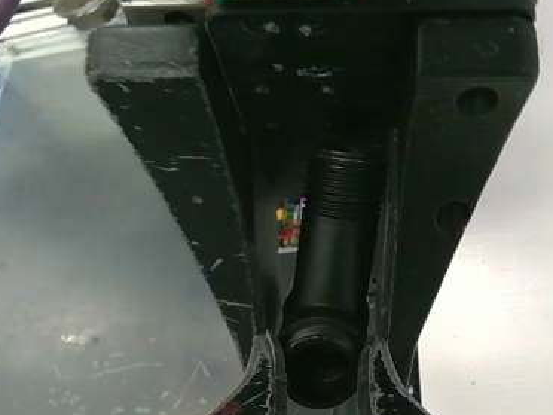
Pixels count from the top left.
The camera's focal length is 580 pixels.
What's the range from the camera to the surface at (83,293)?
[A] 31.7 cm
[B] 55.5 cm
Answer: B
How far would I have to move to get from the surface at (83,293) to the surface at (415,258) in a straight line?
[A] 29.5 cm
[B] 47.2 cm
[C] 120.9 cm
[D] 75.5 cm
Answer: B
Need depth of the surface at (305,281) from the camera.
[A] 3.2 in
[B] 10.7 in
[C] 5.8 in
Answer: C
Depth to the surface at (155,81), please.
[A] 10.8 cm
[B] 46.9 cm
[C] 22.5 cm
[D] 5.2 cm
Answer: A
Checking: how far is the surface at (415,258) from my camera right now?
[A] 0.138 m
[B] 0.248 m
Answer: A
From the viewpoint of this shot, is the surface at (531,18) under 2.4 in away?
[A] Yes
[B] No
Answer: B
